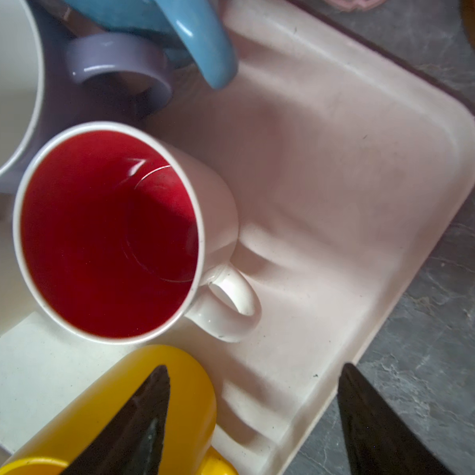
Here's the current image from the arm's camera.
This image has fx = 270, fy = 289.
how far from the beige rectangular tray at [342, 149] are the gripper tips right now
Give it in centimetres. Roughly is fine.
14 cm

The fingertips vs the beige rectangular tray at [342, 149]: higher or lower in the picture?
lower

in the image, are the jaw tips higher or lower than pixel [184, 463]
higher

